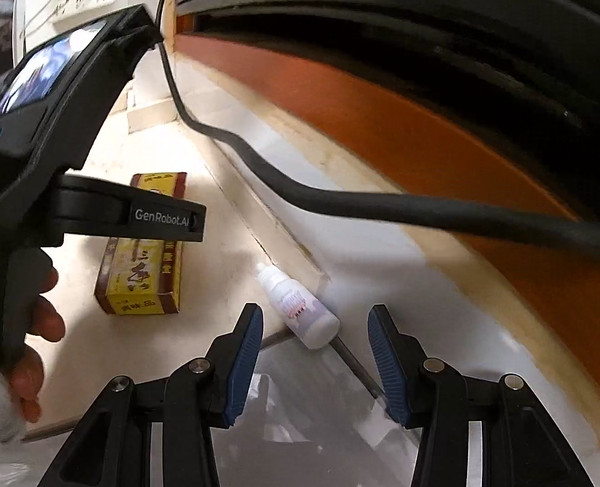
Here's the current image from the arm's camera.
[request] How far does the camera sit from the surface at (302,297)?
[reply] 15.1 cm
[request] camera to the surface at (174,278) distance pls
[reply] 16.0 cm
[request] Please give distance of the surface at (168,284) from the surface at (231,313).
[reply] 4.4 cm
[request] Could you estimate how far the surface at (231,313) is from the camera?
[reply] 17.0 cm
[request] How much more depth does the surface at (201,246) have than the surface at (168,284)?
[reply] 4.9 cm
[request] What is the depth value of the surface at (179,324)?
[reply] 16.1 cm
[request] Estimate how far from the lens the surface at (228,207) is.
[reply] 23.4 cm
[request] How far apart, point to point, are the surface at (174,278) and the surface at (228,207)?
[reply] 9.2 cm
